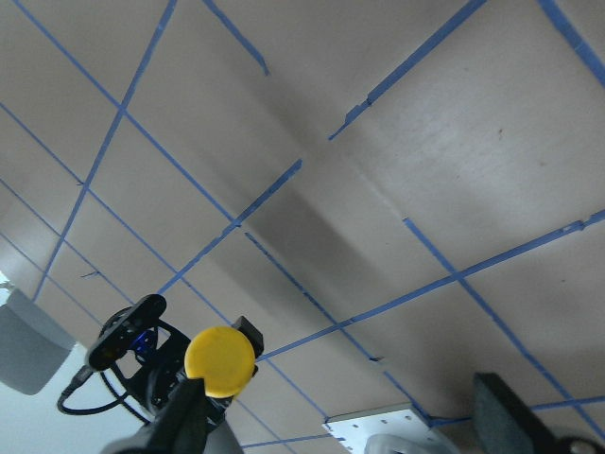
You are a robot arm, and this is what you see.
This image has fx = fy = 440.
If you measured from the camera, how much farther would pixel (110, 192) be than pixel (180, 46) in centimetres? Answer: 24.8 centimetres
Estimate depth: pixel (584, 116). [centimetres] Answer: 39.0 centimetres
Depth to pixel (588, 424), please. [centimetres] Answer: 60.2 centimetres
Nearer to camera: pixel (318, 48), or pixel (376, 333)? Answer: Pixel (318, 48)
